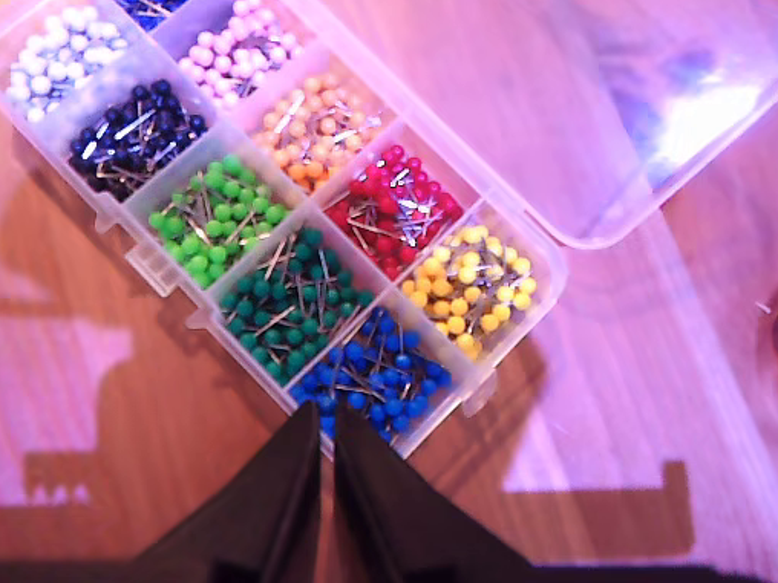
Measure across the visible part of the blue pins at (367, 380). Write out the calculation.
Actual size: about 2.3 cm
Edges: (337, 347), (411, 427)
Apparent size = sqrt((411 - 337)^2 + (427 - 347)^2) = 109 px
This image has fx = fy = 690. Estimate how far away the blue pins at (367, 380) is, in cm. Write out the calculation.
Depth = focal length * actual size / apparent size = 690 * 2.3 / 109 = 14.6 cm
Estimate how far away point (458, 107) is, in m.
0.170
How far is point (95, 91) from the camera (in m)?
0.151
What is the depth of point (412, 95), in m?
0.156
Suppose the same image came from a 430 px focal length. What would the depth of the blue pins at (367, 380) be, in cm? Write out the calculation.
Depth = focal length * actual size / apparent size = 430 * 2.3 / 109 = 9.1 cm
